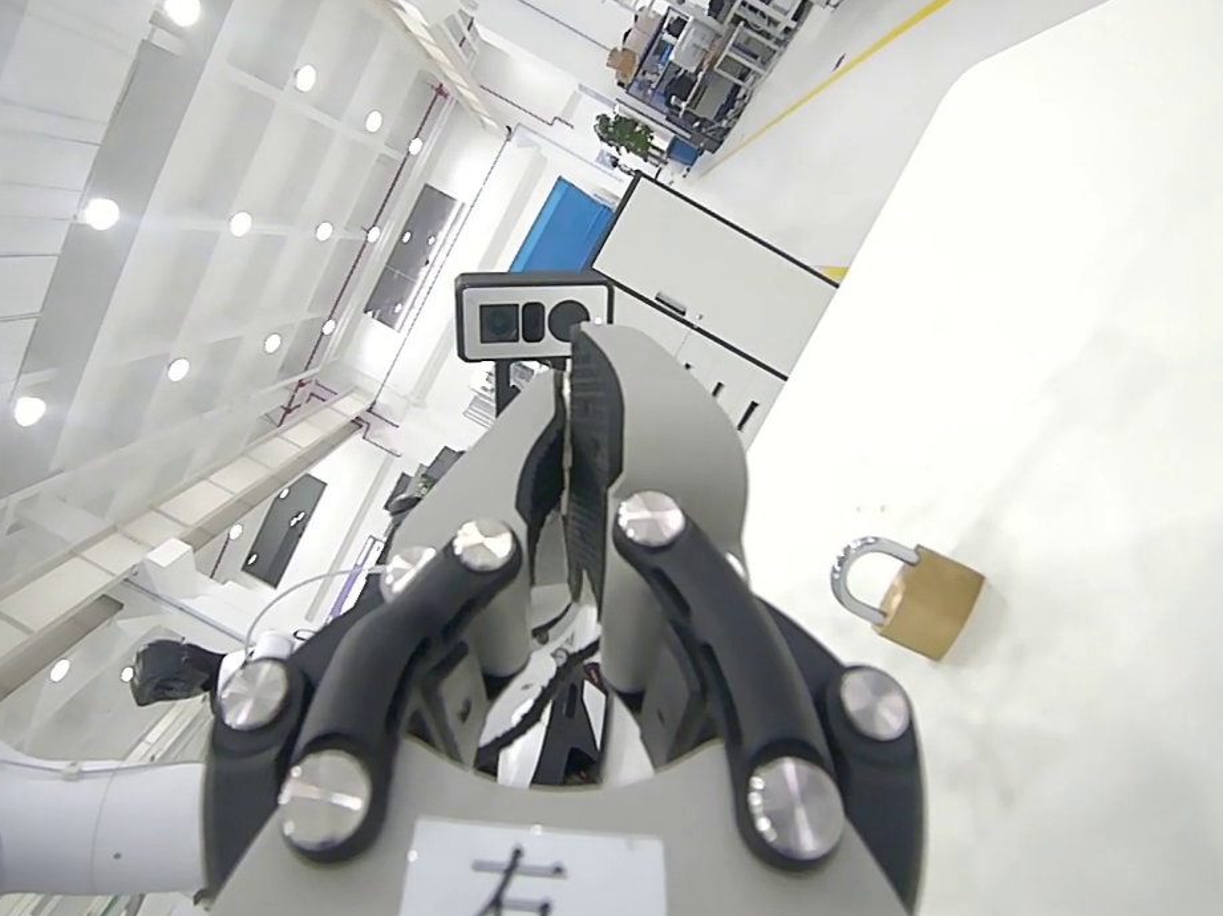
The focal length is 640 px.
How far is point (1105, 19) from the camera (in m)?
0.369
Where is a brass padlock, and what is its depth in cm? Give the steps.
Position in the image: (924, 608)
Edge pixels: (880, 633), (922, 548)
Size in pixels = sqrt((922 - 880)^2 + (633 - 548)^2) = 95 px
Actual size ≈ 4.3 cm
Distance = focal length * actual size / size in pixels = 640 * 4.3 / 95 = 29.0 cm
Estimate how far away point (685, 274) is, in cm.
230.9
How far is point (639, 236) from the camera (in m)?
2.274
